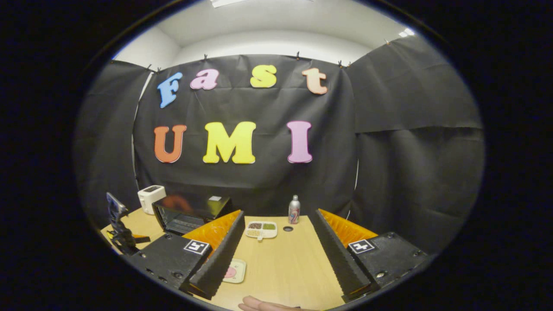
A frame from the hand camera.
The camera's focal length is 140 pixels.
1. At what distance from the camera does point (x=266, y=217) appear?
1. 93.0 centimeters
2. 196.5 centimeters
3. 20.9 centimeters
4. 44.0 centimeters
1
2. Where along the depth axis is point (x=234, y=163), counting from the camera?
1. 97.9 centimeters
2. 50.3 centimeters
1
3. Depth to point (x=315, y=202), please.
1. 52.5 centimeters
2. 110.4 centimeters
2
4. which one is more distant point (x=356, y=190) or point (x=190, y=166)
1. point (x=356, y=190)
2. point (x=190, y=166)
1
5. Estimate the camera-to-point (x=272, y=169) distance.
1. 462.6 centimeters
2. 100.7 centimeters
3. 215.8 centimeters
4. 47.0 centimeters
2
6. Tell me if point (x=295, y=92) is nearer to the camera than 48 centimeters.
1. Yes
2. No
2
